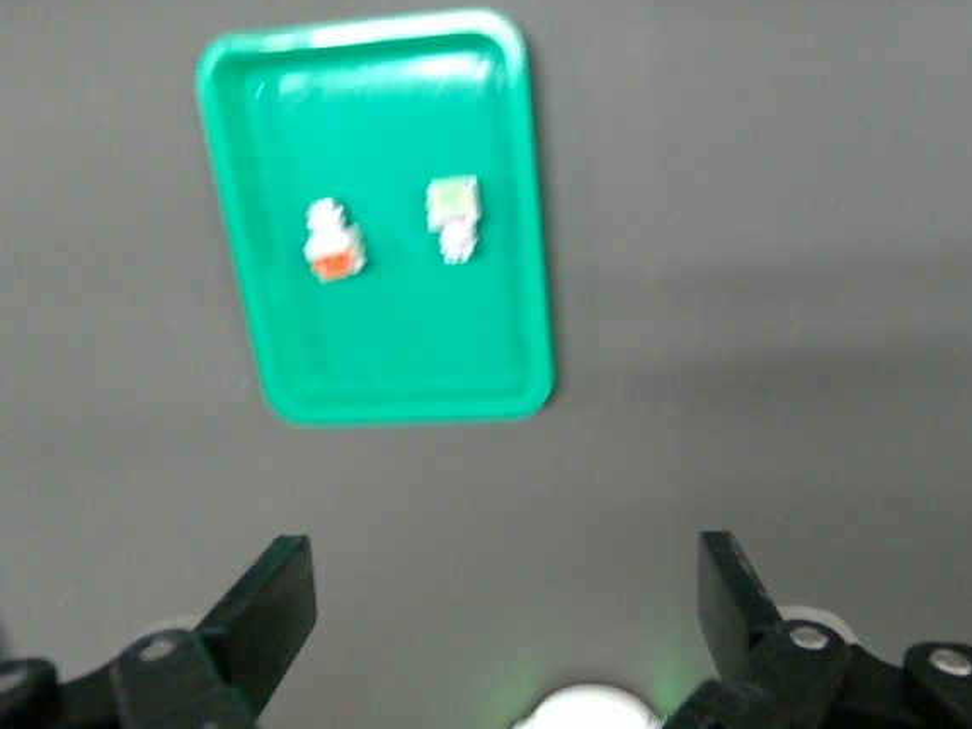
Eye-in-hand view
Judging by the image, how wide do you think the green tray at (353, 114) is? Use a full sentence.
Answer: The width across the green tray at (353, 114) works out to 266 millimeters.
What's the depth to the green tray at (353, 114)? Use a full sentence.
Answer: From the viewpoint of this photo, the green tray at (353, 114) is 548 millimeters away.
